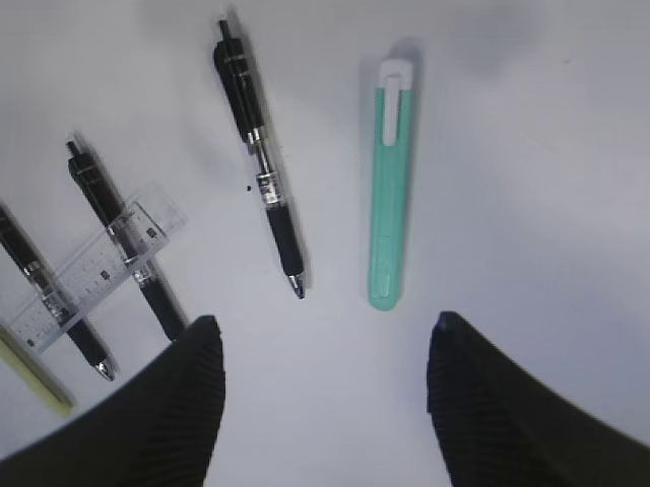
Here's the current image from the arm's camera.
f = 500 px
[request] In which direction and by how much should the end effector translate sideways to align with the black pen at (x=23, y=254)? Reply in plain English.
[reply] The off-center distance of the black pen at (x=23, y=254) from the gripper centerline is 0.19 meters left.
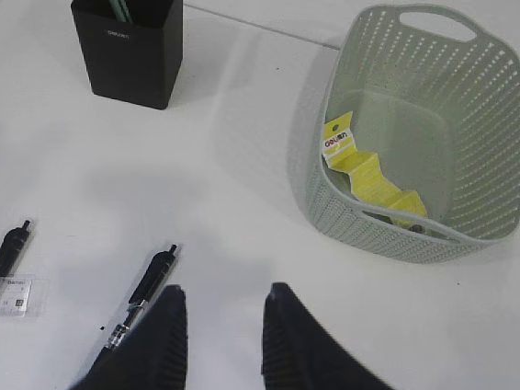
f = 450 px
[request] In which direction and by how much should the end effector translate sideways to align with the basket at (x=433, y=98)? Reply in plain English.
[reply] The off-center distance of the basket at (x=433, y=98) from the gripper centerline is 0.22 meters right.
